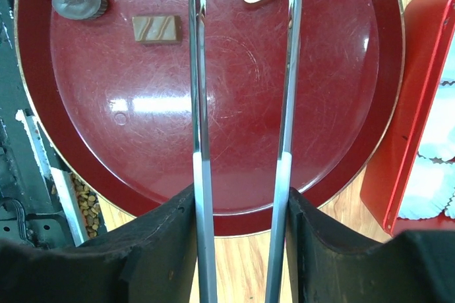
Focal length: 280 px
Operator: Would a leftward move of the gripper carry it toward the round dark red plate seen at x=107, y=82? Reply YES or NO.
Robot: YES
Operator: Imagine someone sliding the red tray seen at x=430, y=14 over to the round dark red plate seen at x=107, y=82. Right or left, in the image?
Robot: left
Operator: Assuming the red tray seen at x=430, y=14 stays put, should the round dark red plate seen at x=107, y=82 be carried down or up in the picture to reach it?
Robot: up
